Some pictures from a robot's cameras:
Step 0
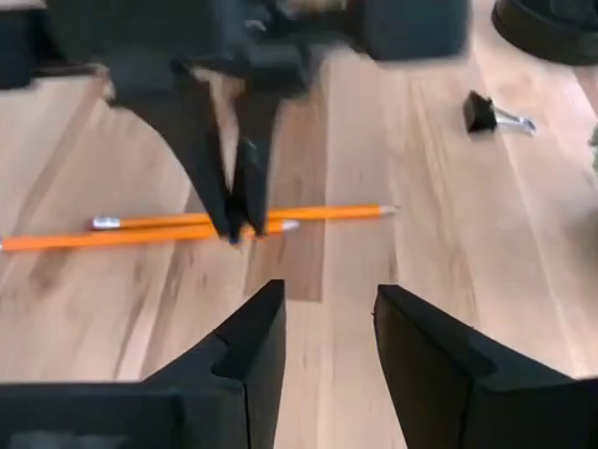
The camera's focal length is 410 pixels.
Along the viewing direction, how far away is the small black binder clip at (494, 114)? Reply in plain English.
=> From the look of it, the small black binder clip at (494, 114) is 30.7 cm from the camera.
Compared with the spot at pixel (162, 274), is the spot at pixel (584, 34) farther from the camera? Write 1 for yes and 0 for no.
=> 1
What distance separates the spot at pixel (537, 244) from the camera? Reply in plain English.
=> The image puts the spot at pixel (537, 244) at a depth of 25.4 cm.
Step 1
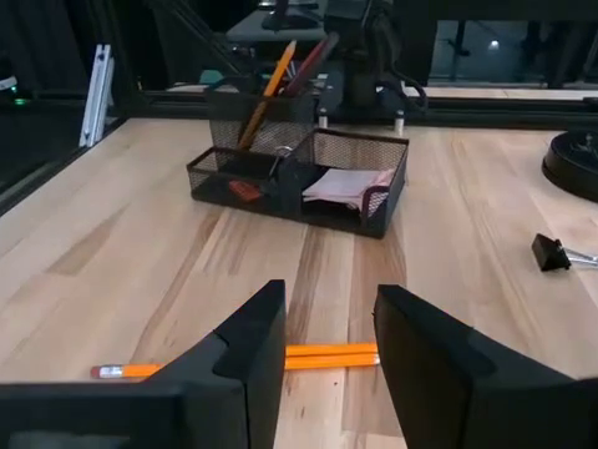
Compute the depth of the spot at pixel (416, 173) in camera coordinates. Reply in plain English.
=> The z-distance from the camera to the spot at pixel (416, 173) is 46.4 cm.
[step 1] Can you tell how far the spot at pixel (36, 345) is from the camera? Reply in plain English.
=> From the look of it, the spot at pixel (36, 345) is 27.4 cm from the camera.
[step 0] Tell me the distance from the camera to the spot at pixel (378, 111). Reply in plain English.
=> The distance from the camera to the spot at pixel (378, 111) is 31.6 cm.
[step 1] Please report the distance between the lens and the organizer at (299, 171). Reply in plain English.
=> The camera sees the organizer at (299, 171) at a depth of 40.9 cm.
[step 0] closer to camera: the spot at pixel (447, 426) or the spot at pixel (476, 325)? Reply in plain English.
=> Measured from the camera, the closer of the spot at pixel (447, 426) and the spot at pixel (476, 325) is the spot at pixel (447, 426).
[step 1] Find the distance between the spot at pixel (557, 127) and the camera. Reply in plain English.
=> The depth of the spot at pixel (557, 127) is 55.1 cm.
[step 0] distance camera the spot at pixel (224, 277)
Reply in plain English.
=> From where the picture was taken, the spot at pixel (224, 277) is about 22.6 cm away.
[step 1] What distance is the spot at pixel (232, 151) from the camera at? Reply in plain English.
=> The depth of the spot at pixel (232, 151) is 43.5 cm.
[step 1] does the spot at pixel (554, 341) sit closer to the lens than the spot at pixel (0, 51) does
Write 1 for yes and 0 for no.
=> 1
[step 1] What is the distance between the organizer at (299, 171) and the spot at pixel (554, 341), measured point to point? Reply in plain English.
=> The distance from the organizer at (299, 171) to the spot at pixel (554, 341) is 25.7 cm.
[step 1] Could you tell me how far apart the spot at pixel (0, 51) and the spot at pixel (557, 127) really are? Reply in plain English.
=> A string stretched from the spot at pixel (0, 51) to the spot at pixel (557, 127) would measure 85.4 cm.
